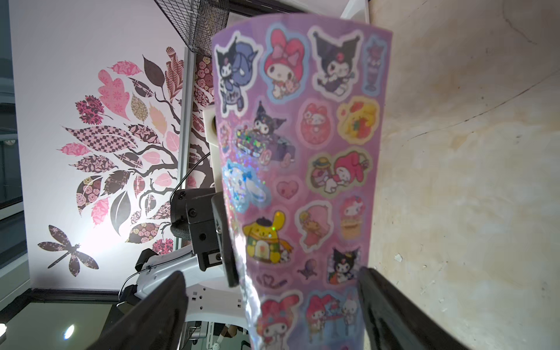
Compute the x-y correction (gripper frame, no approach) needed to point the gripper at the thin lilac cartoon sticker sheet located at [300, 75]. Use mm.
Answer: right 9mm, then up 84mm
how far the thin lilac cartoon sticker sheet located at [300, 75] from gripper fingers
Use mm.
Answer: 85mm
